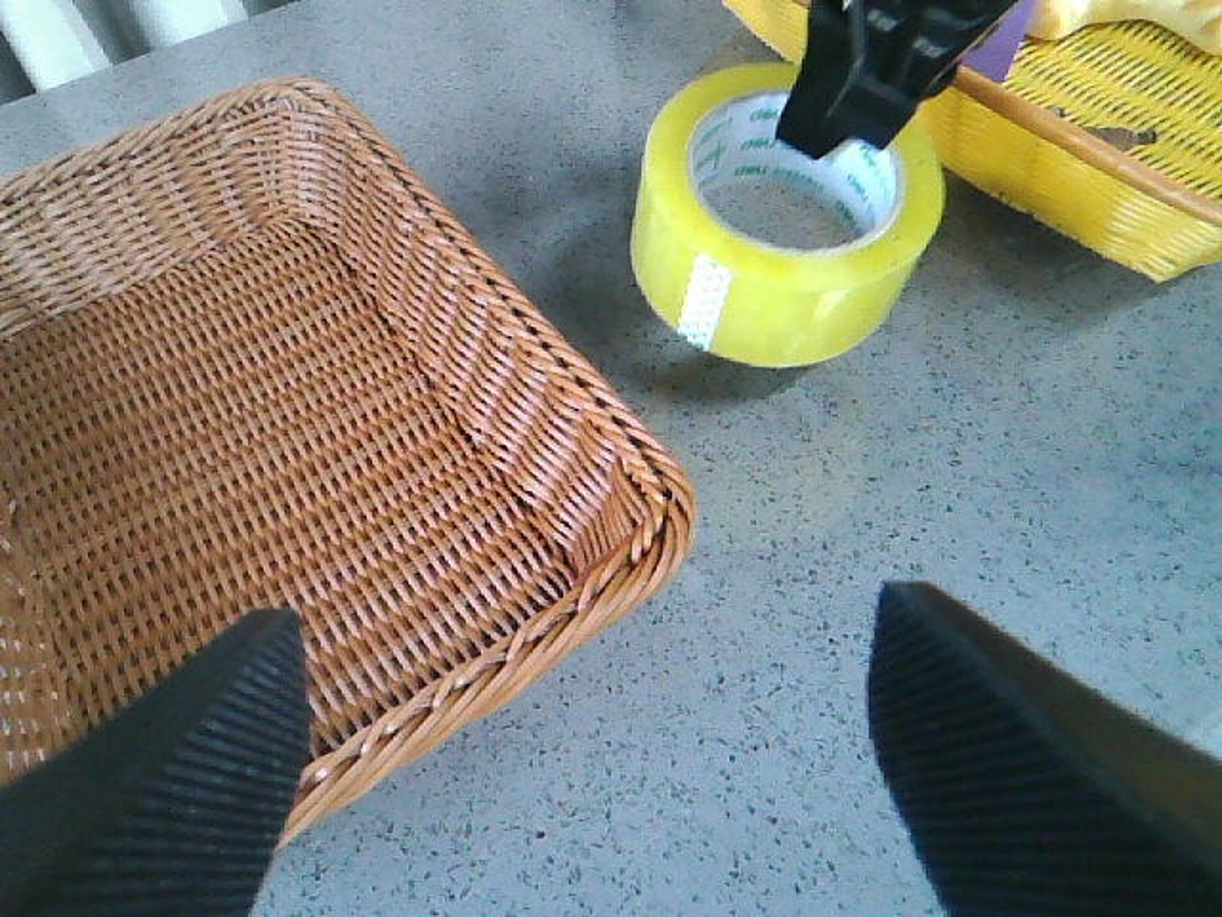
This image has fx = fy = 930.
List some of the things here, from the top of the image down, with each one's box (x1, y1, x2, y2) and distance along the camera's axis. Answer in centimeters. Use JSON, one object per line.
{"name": "yellow plastic basket", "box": [726, 0, 1222, 281], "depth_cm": 37.4}
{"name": "brown wicker basket", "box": [0, 80, 693, 839], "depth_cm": 41.8}

